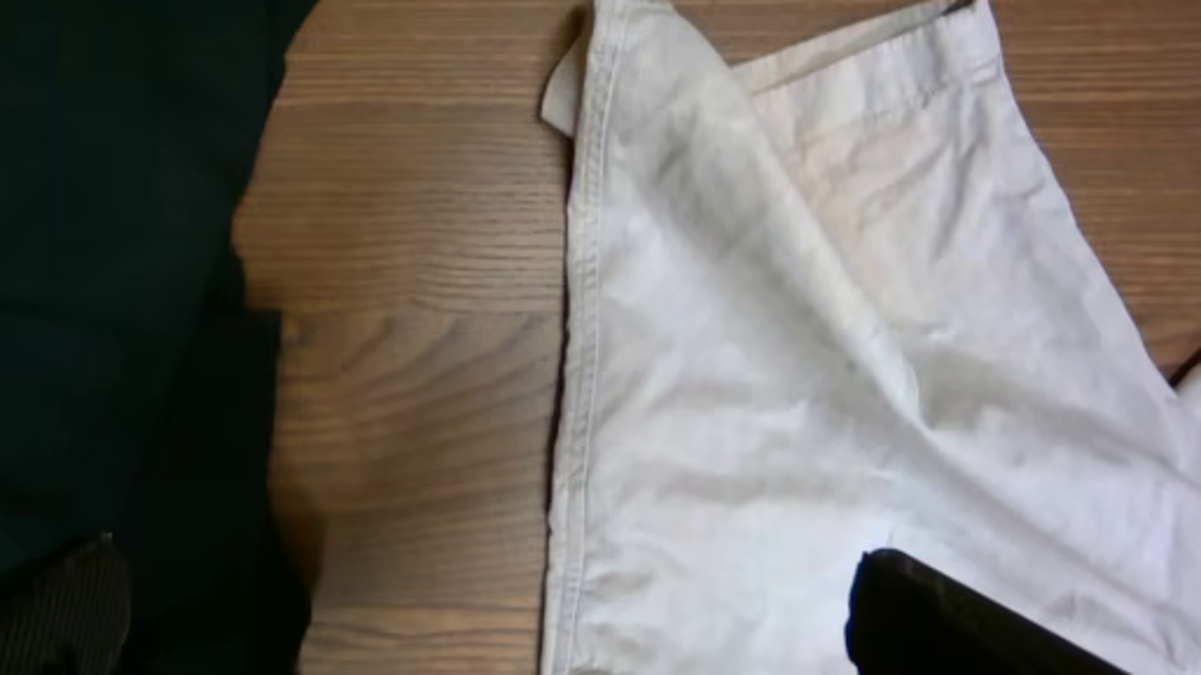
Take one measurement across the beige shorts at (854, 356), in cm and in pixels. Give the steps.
Actual span: about 25.9 cm
Endpoints: (568, 356), (1146, 356)
Span in the image = 1146 - 568 = 578 px
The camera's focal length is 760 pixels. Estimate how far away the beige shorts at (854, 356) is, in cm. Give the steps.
Distance = focal length * actual span / span in the image = 760 * 25.9 / 578 = 34.1 cm
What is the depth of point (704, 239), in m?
0.326
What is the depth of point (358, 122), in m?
0.321
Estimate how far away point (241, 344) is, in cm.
30.3
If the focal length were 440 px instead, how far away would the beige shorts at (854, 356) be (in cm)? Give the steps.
Distance = focal length * actual span / span in the image = 440 * 25.9 / 578 = 19.7 cm
